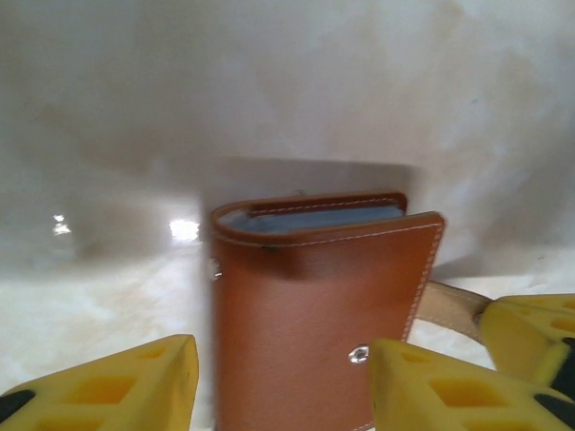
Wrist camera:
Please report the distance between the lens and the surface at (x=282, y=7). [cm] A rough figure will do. I'd estimate 10 centimetres.
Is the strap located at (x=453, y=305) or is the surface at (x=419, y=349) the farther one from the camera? It would be the strap located at (x=453, y=305).
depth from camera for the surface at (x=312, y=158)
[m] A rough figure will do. The surface at (x=312, y=158) sits about 0.12 metres away.
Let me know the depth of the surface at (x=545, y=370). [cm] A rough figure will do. Roughly 12 centimetres from the viewpoint.
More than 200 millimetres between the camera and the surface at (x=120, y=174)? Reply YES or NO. NO
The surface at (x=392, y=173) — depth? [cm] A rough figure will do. It's about 13 centimetres away.
